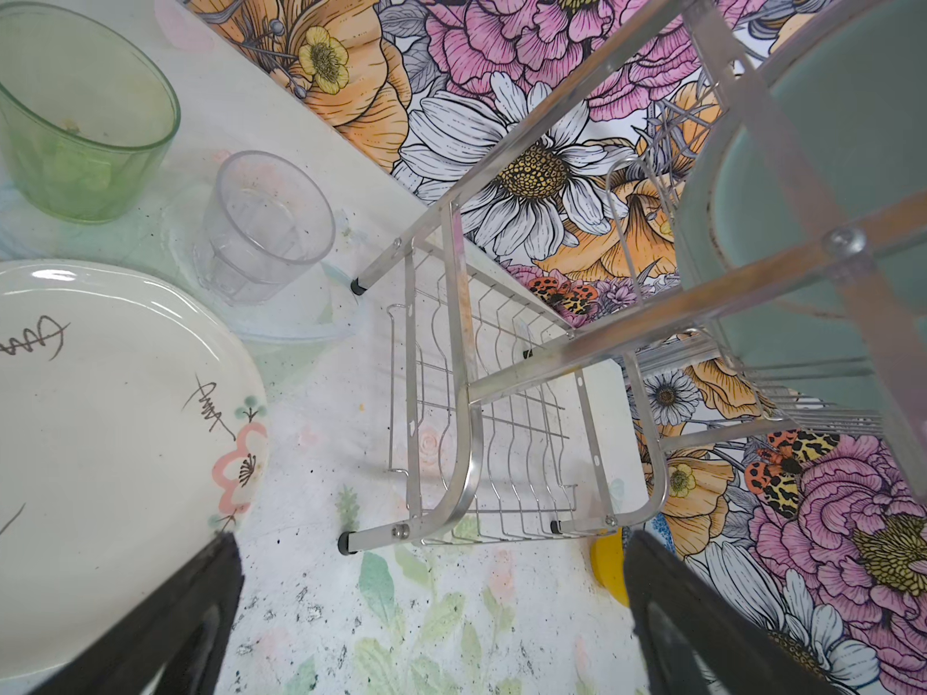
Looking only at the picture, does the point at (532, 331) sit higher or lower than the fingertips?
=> higher
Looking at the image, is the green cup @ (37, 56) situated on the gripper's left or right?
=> left
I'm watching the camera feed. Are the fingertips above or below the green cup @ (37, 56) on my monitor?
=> below
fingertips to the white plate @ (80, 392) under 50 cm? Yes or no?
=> yes
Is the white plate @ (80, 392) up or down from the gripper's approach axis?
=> down
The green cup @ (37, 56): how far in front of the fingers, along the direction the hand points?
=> roughly 19.7 cm
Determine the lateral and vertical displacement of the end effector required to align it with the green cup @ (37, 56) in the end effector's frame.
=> 21.5 cm to the left and 12.0 cm up
